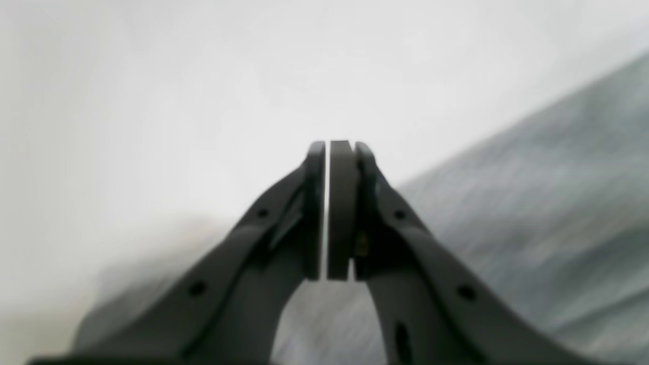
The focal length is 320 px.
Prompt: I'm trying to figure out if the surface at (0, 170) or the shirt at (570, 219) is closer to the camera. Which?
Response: the shirt at (570, 219)

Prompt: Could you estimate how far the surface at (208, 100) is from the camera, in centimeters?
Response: 22 cm

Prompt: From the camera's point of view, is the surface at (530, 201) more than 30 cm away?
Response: nope

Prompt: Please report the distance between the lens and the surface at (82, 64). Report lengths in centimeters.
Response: 26 cm

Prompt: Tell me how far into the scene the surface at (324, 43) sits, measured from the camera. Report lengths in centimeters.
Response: 22 cm

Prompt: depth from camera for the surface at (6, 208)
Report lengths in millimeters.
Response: 238 mm

